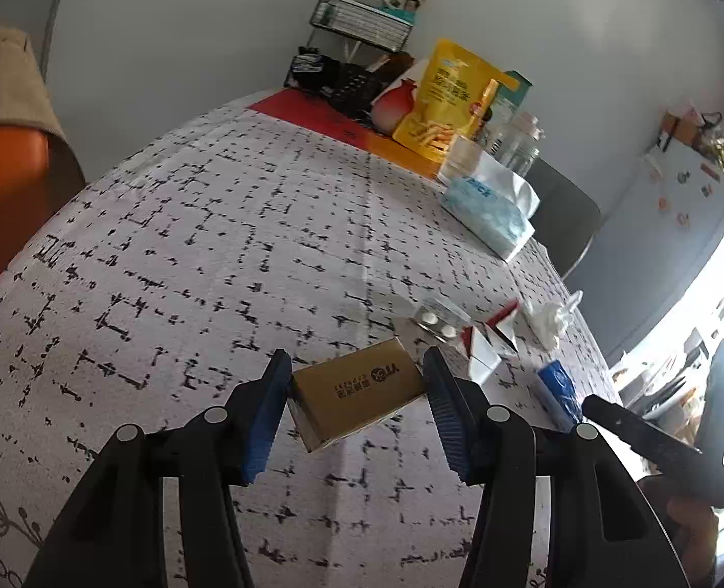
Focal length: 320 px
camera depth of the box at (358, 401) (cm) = 9.9
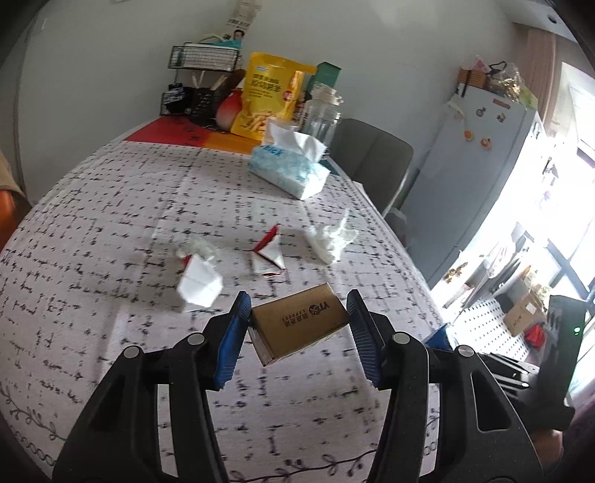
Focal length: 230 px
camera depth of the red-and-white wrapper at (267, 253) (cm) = 26.8
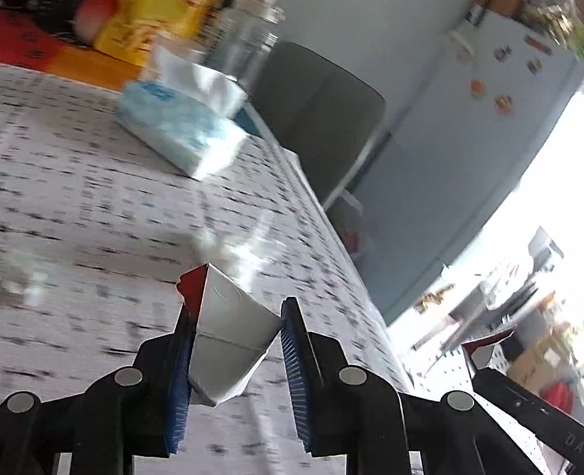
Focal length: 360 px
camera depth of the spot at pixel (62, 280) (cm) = 20.7
